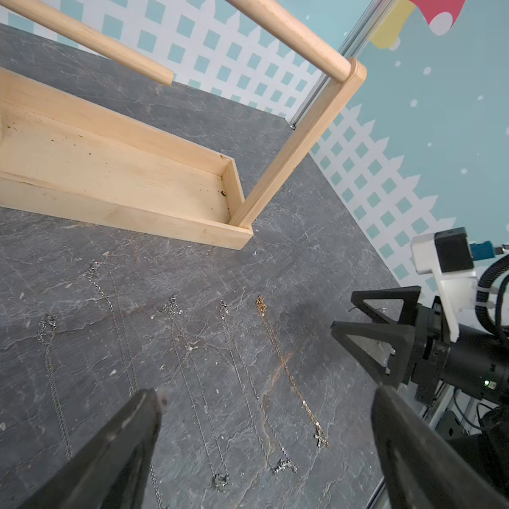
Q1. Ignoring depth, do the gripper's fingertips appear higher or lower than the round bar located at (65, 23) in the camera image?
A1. lower

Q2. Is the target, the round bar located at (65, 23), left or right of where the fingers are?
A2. left

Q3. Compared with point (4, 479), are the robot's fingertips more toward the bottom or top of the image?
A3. top

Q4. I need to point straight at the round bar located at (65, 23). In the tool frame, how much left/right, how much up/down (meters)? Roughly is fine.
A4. left by 0.15 meters, up by 0.13 meters

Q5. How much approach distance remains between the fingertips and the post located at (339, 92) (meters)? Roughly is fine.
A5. roughly 0.23 meters

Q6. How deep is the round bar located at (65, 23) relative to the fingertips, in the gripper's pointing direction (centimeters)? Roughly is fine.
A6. roughly 21 centimeters

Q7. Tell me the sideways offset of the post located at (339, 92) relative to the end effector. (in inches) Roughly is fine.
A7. right by 3 inches

